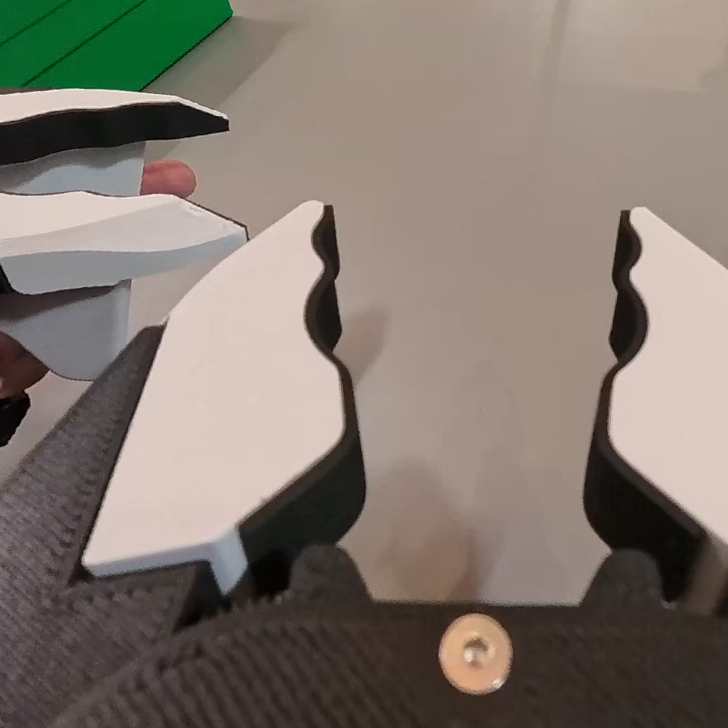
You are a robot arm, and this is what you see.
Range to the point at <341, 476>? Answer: 78 millimetres
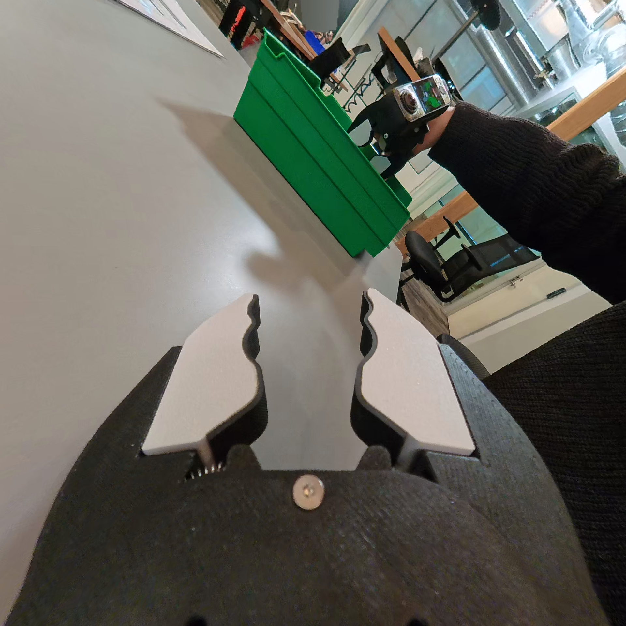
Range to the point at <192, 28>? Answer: 457 millimetres
